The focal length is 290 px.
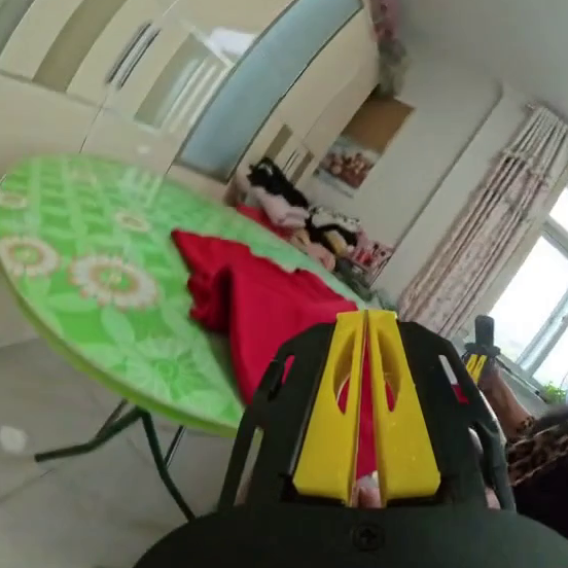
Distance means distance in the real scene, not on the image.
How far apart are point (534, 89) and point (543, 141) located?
1.886 ft

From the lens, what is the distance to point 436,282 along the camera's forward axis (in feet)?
7.386

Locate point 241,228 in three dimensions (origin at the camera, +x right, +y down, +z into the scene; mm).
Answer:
(-167, -209, 1115)

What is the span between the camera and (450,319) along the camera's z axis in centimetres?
226.2

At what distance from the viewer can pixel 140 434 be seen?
4.116 ft

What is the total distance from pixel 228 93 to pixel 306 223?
4.114ft

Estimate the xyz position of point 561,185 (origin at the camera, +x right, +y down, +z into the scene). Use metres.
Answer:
(2.575, -1.077, 1.845)

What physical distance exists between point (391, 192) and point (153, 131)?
2.200 meters

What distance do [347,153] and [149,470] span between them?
303.0 centimetres

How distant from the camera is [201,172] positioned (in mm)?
1630

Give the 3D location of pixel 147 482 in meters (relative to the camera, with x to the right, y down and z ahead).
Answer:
(-0.661, 0.833, 1.048)

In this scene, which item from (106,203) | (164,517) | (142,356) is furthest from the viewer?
(164,517)

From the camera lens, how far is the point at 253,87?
1487 mm

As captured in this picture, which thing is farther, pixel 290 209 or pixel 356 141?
pixel 356 141

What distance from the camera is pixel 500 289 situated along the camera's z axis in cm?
223.1

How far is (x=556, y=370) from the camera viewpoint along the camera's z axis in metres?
2.107

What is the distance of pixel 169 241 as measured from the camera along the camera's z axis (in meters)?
0.609

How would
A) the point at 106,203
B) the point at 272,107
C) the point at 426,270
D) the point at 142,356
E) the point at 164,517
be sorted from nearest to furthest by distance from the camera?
the point at 142,356 → the point at 106,203 → the point at 164,517 → the point at 272,107 → the point at 426,270

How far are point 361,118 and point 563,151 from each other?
81.50 inches

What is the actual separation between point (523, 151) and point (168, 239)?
115.66 inches

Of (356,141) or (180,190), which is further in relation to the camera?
(356,141)

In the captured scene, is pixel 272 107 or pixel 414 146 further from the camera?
pixel 414 146

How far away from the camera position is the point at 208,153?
158.5cm
